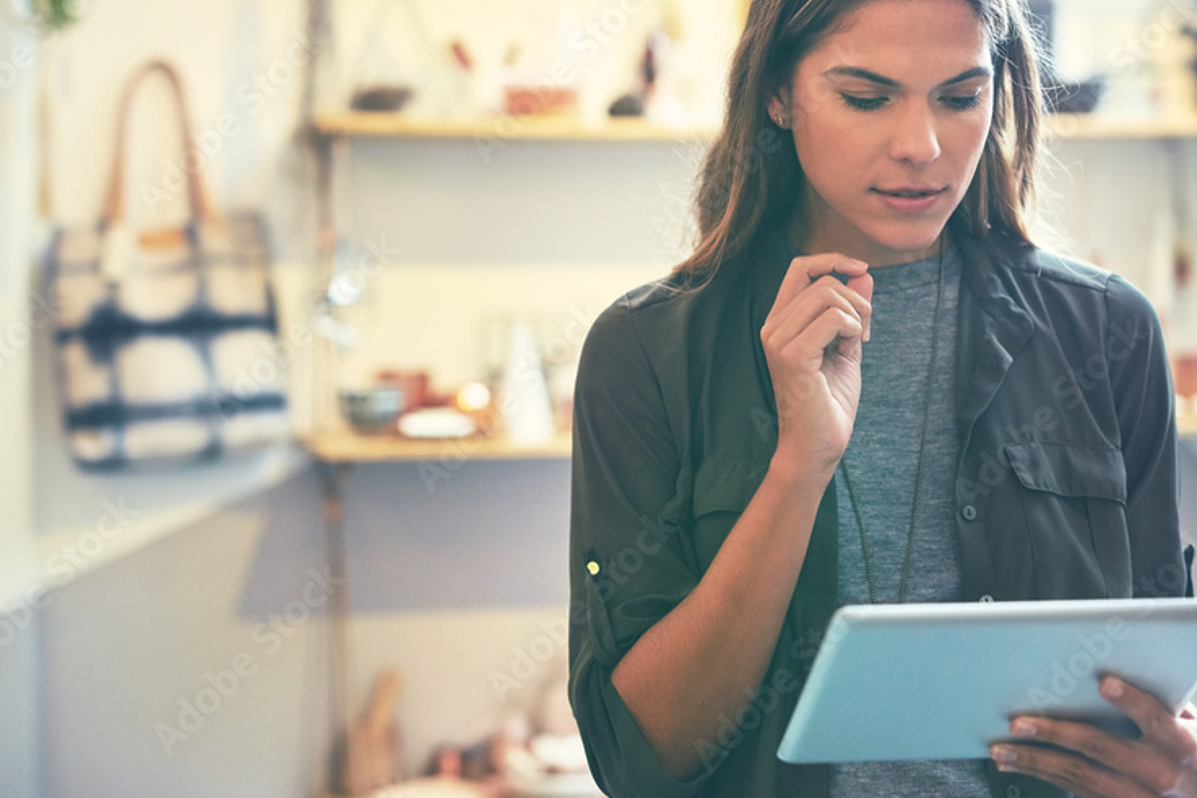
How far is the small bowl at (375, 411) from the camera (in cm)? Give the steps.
Edges: (340, 407), (403, 407)
True span ≈ 13.1 cm
Span in pixels = 403 − 340 = 63 px
Focal length ≈ 1220 px
Depth = focal length × true span ÷ span in pixels = 1220 × 13.1 ÷ 63 = 253.7 cm
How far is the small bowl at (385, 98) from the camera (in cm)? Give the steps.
Edges: (350, 98), (412, 98)
True span ≈ 12.9 cm
Span in pixels = 412 − 350 = 62 px
Depth = focal length × true span ÷ span in pixels = 1220 × 12.9 ÷ 62 = 253.8 cm
